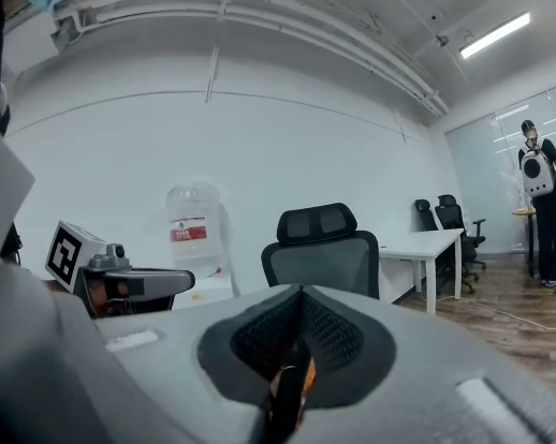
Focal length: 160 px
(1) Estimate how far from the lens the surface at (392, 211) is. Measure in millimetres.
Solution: 1550 mm
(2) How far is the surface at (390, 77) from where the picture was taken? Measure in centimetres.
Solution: 133.9 cm
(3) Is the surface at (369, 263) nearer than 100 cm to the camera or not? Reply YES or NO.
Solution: YES
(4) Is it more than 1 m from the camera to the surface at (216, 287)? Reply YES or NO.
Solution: NO
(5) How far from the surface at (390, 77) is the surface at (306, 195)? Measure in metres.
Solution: 2.080 m
